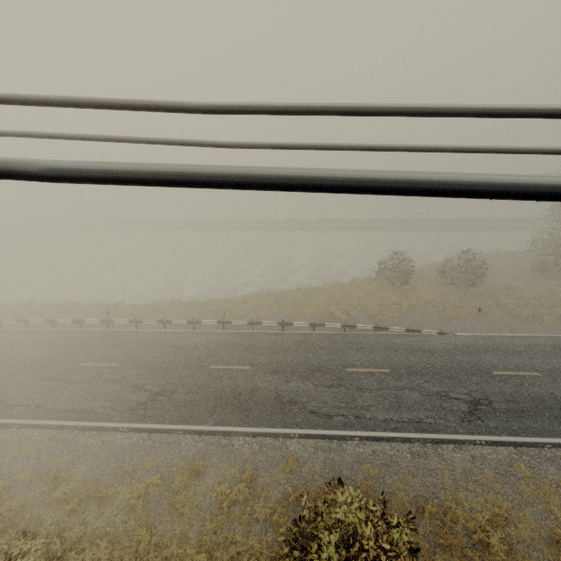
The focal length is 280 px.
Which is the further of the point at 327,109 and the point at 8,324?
the point at 8,324

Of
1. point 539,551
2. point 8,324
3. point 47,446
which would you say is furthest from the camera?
point 8,324

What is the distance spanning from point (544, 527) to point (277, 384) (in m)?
10.2

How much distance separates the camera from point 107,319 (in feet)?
61.7

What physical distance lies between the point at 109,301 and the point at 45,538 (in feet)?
58.4

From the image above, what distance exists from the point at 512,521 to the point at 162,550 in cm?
1093

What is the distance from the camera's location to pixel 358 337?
17.5 metres

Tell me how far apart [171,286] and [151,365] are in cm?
1296

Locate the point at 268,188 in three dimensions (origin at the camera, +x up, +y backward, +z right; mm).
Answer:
(318, -964, -41)

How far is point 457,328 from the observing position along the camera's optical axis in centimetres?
1856

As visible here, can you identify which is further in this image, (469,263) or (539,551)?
(469,263)

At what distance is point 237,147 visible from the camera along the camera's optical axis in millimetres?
3297

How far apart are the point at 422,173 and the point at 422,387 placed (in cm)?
1527

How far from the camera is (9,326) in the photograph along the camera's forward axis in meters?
20.2

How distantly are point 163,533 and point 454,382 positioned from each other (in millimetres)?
13570

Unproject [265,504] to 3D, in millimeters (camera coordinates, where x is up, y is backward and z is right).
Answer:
(-7485, -9375, -513)

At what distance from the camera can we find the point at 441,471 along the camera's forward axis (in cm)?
1029

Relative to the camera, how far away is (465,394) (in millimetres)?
13188

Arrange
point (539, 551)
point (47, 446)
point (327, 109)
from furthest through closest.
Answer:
point (47, 446) > point (539, 551) > point (327, 109)

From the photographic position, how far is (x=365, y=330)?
60.7ft

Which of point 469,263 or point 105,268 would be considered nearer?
point 469,263
